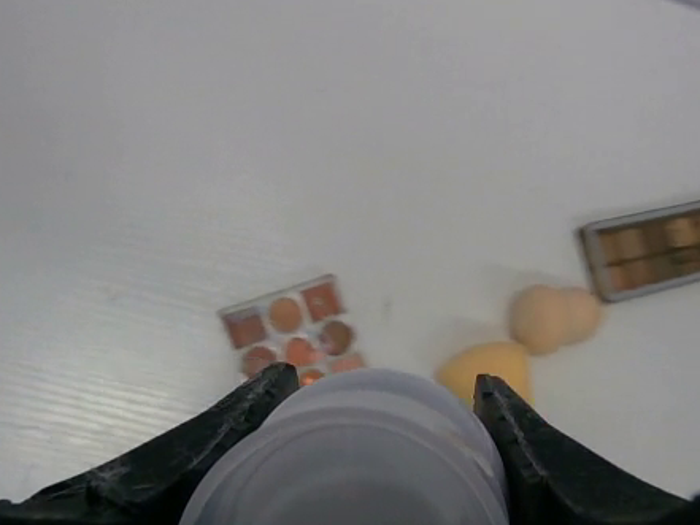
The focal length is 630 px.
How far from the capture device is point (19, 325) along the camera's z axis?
12.47 inches

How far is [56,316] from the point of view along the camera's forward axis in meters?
0.321

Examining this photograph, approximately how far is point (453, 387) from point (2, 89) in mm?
282

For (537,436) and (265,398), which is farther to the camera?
(265,398)

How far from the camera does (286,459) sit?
76 mm

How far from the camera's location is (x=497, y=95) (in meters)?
0.400

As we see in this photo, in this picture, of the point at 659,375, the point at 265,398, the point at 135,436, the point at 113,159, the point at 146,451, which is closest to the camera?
the point at 146,451

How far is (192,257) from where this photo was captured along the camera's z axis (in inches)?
13.39

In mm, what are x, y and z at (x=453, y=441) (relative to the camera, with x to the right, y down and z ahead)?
(14, 24, 81)

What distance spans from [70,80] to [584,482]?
35.1cm

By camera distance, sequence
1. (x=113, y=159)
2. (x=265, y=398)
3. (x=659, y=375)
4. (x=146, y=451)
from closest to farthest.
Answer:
(x=146, y=451)
(x=265, y=398)
(x=113, y=159)
(x=659, y=375)

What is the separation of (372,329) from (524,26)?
231 mm

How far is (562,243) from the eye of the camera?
15.09 inches

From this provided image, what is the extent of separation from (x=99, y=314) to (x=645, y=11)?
1.350 feet

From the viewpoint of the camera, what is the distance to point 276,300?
33.8cm

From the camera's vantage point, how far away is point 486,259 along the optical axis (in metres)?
0.371

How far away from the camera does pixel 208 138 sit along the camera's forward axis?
0.358 metres

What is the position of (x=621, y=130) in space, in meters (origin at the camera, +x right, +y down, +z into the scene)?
(0.183, -0.089, 0.412)

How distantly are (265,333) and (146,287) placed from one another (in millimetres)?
65

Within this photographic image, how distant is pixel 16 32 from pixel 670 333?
416 millimetres

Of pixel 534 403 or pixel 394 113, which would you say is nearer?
pixel 534 403

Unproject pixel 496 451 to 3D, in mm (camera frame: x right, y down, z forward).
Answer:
(23, 29, 94)

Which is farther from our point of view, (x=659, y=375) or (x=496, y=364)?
(x=659, y=375)
